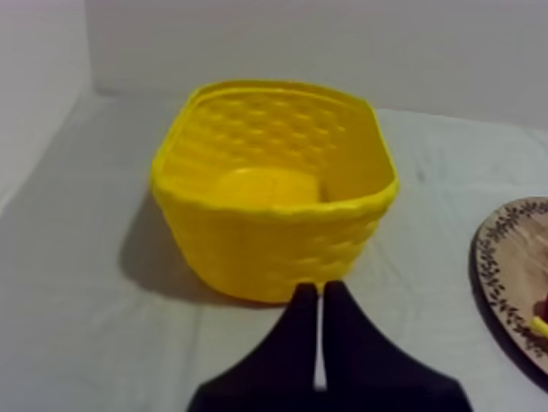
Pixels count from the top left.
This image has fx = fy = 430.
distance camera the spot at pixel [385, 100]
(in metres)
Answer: 0.684 m from the camera.
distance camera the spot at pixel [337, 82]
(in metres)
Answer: 0.672 m from the camera.
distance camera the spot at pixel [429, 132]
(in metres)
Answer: 0.636 m from the camera.
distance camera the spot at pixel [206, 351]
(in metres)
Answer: 0.317 m from the camera.
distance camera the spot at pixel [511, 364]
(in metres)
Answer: 0.303 m from the camera.
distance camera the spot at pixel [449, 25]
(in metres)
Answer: 0.602 m from the camera.
